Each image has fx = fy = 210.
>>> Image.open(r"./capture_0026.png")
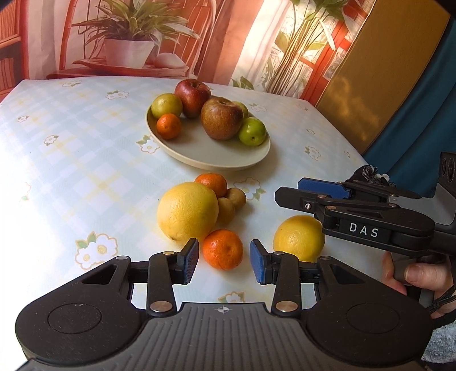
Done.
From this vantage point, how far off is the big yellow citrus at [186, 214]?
17.4 centimeters
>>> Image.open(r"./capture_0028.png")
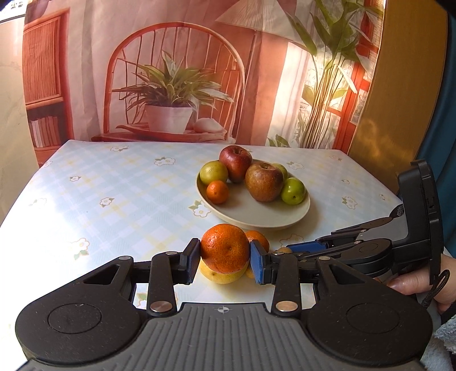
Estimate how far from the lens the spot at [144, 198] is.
33.3 centimeters
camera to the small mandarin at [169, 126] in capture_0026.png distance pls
27.0 centimeters
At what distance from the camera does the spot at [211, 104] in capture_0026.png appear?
28.4 centimeters
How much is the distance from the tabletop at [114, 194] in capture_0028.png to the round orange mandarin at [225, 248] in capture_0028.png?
26.6 centimeters
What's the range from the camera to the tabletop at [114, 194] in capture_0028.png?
32.9 centimeters
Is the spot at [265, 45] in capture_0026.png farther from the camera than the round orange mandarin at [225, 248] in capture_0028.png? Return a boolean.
true
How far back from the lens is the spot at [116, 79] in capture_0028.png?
48.5 centimeters
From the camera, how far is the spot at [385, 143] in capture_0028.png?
67.6 centimeters
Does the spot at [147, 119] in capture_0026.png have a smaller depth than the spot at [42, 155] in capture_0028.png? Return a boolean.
true
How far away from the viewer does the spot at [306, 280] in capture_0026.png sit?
9.2 centimeters
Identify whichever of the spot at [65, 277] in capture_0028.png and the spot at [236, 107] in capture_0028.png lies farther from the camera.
the spot at [236, 107] in capture_0028.png
